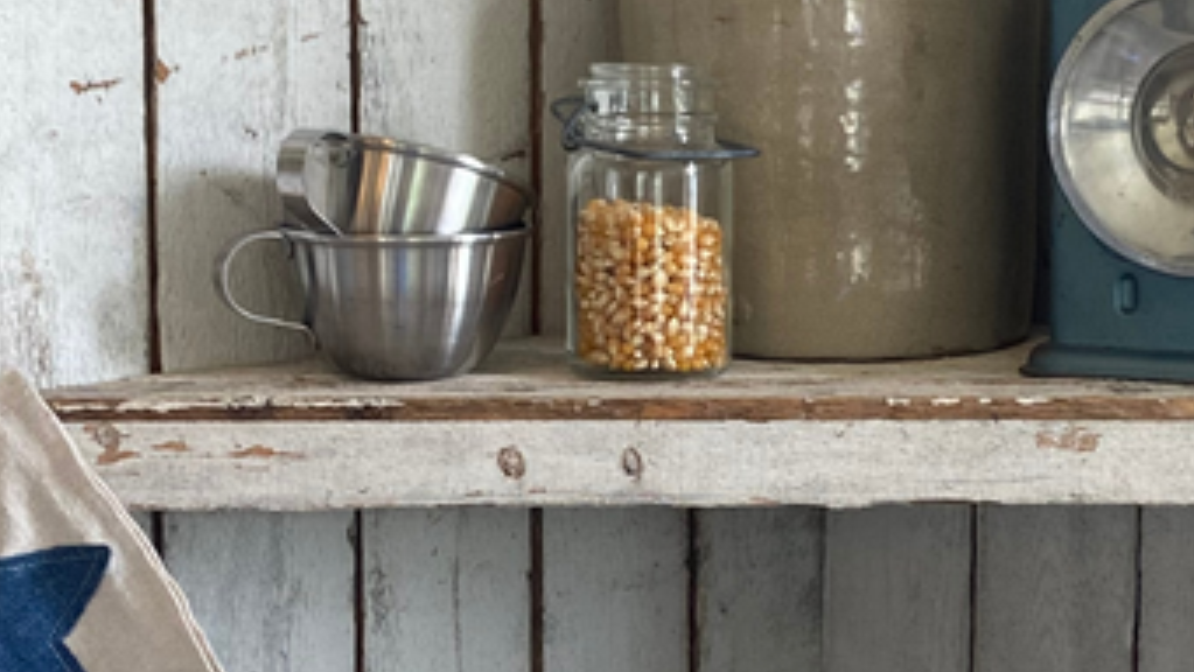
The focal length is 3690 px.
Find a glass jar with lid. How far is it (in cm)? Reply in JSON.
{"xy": [649, 222], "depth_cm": 152.5}
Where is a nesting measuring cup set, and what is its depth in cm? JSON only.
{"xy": [393, 253], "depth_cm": 148.2}
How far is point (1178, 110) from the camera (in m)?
1.50
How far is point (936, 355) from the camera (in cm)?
160.7
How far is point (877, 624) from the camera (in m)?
1.81
